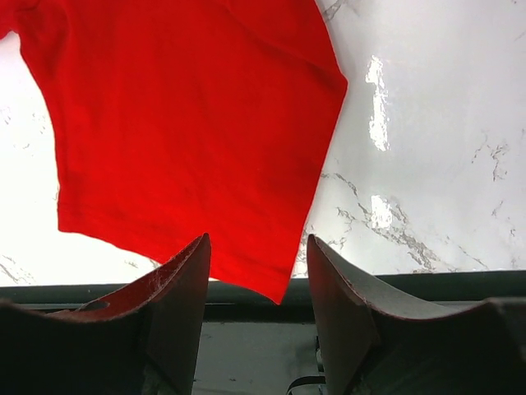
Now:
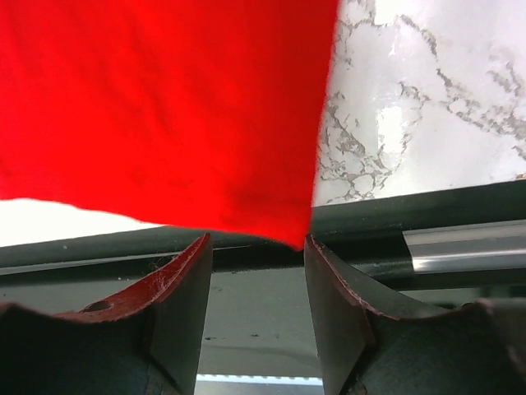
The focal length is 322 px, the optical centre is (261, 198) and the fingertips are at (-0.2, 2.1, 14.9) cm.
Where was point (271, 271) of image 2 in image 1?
[251, 325]
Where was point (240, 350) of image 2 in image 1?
[219, 394]
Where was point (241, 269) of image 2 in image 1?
[228, 321]
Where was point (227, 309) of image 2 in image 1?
[213, 353]
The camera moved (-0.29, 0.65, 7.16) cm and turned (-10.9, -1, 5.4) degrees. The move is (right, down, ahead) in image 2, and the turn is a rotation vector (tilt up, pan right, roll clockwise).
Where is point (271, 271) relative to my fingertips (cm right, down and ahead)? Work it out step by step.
Same point in image 1: (251, 325)
Lens distortion: small
Without the rotation = (251, 325) rotated by (10.9, 1, -5.4) degrees = (266, 259)
Parallax in y = 259 - 271 = -12 px
Pixels from centre = 259 - 198 = 61 px
Depth = (focal length * move down - pixels from centre * move ahead) / parallax = (322 * 0.65 - 61 * 7.16) / (-12) = (209.3 - 436.76) / (-12) = -227.46 / (-12) = 19.0 cm
Right of the camera = (x - centre x) * depth / focal length = (271 - 261) * 19.0 / 322 = 0.6 cm
Down from the camera = (y - centre y) * depth / focal length = (271 - 198) * 19.0 / 322 = 4.3 cm
From the fingertips = (right, down, depth) - fingertips = (0.6, 4.3, 19.0) - (-0.2, 2.1, 14.9) = (0.8, 2.2, 4.1) cm
Would the fingertips close on that exact spot? no
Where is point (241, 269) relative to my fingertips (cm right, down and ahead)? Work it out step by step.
Same point in image 1: (228, 321)
Lens distortion: small
Without the rotation = (228, 321) rotated by (10.9, 1, -5.4) degrees = (244, 257)
Parallax in y = 257 - 269 = -12 px
Pixels from centre = 257 - 198 = 59 px
Depth = (focal length * move down - pixels from centre * move ahead) / parallax = (322 * 0.65 - 59 * 7.16) / (-12) = (209.3 - 422.44) / (-12) = -213.14 / (-12) = 17.8 cm
Right of the camera = (x - centre x) * depth / focal length = (241 - 261) * 17.8 / 322 = -1.1 cm
Down from the camera = (y - centre y) * depth / focal length = (269 - 198) * 17.8 / 322 = 3.9 cm
From the fingertips = (right, down, depth) - fingertips = (-1.1, 3.9, 17.8) - (-0.2, 2.1, 14.9) = (-0.9, 1.8, 2.9) cm
Would the fingertips close on that exact spot? no
